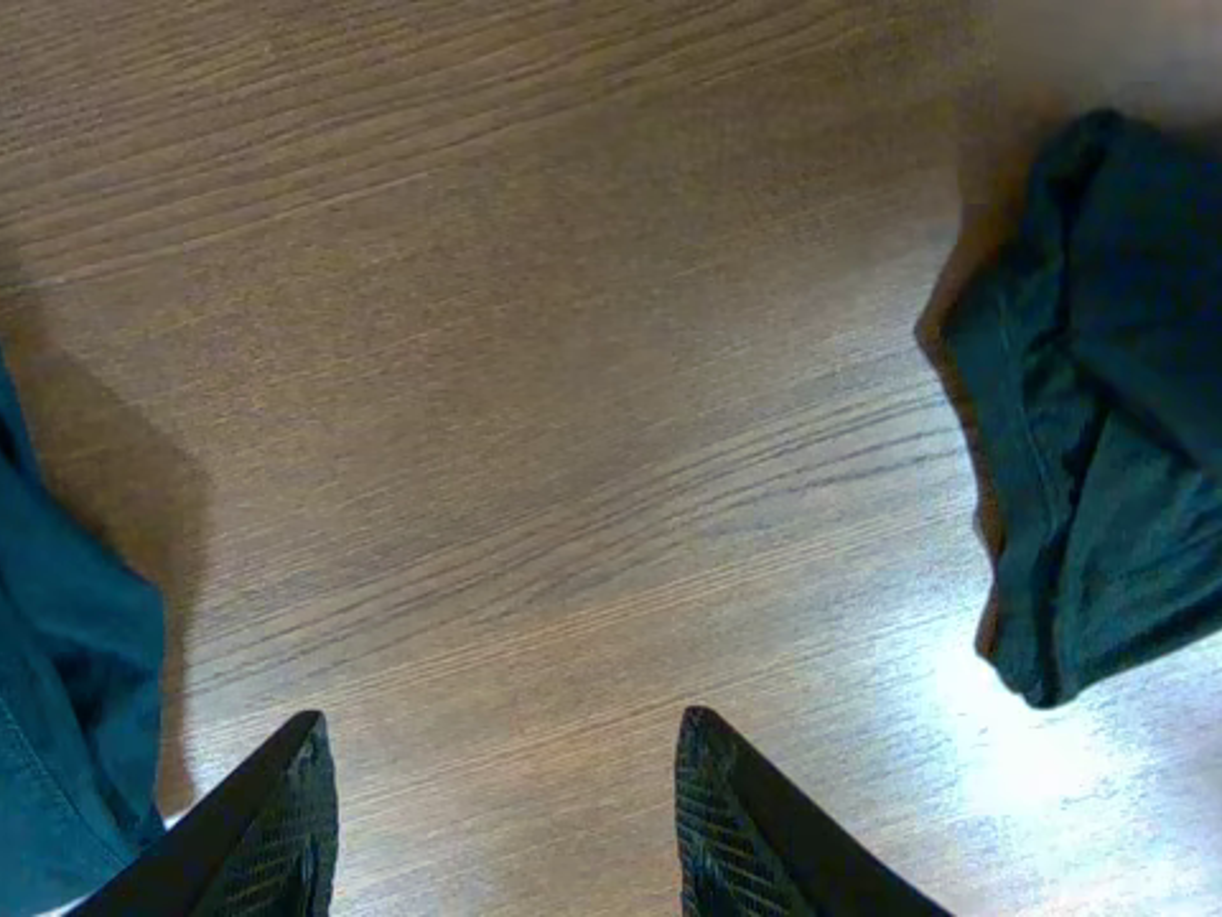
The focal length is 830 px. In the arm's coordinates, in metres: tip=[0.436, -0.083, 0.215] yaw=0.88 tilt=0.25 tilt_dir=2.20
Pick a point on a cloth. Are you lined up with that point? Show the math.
Cloth: pixel (1134, 332)
Going straight down, the gripper lands at: (473, 424)
Gap right in the image ≈ 0.250 m
Gap up in the image ≈ 0.037 m
Image right, in the arm's axes = (cos(yaw), sin(yaw)) = (cos(0.88), sin(0.88)) = (0.637, 0.771)
Image up, in the arm's axes = (-sin(yaw), cos(yaw)) = (-0.771, 0.637)
Move = gap right × image right + gap up × image up = 0.250 × (0.637, 0.771) + 0.037 × (-0.771, 0.637) = (0.131, 0.216) m
Target = tip + move = (0.436, -0.083) + (0.131, 0.216) = (0.567, 0.133) m
Distance to move = √(0.131² + 0.216²) = 0.253 m
Lined up (within 0.02 m)? 0.253 ≥ 0.02, so no
